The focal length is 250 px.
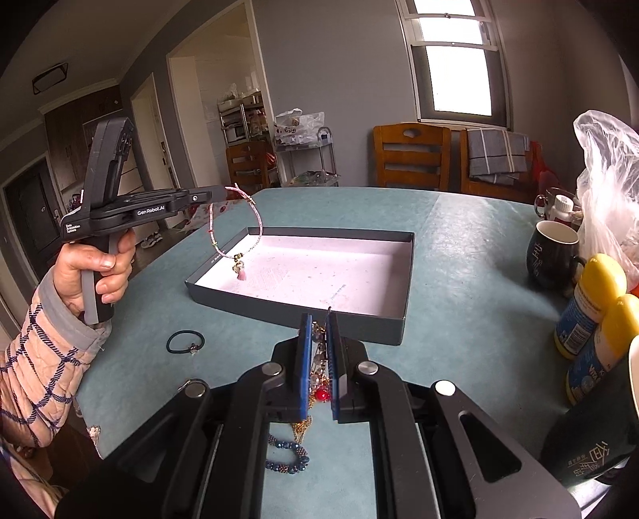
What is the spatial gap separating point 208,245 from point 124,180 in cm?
325.2

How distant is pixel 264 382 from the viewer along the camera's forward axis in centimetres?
6.7

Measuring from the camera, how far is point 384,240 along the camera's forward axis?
35.4 cm

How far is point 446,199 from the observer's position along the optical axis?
519 mm

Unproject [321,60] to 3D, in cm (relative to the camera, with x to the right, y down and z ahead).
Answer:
(2.9, -116.1, 105.7)

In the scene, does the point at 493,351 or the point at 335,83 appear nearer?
the point at 493,351

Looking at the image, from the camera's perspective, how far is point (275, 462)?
146 millimetres

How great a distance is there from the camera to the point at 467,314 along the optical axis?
240 mm

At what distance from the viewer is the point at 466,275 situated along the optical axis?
0.295 m

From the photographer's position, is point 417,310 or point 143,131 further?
point 143,131

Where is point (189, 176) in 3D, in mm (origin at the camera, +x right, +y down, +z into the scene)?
(-1331, -895, 2210)

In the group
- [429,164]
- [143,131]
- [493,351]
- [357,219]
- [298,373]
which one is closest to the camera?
[298,373]

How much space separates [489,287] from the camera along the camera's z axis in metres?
0.266

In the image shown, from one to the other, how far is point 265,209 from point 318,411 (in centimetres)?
54.3

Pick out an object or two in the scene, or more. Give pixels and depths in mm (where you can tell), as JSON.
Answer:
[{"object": "teal table", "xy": [459, 247], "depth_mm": 350}, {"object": "open box", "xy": [311, 275], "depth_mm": 351}, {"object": "pink cord", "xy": [235, 231]}, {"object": "gold chain", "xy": [317, 359]}]

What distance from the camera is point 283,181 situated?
1.647m

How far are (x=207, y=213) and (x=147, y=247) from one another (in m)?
1.619

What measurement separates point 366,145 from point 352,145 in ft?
0.276
